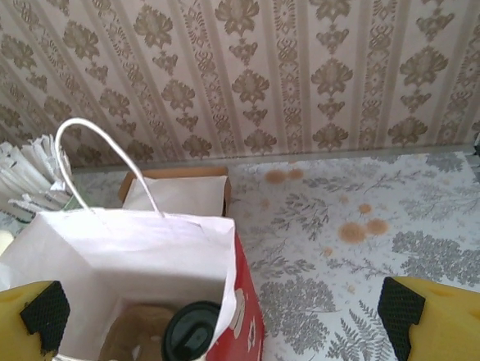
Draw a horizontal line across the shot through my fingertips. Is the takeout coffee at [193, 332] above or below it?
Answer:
Below
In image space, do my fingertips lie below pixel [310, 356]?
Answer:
No
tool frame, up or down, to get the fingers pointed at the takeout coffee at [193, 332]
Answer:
Down
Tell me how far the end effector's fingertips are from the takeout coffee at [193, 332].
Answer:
Around 11.5 inches
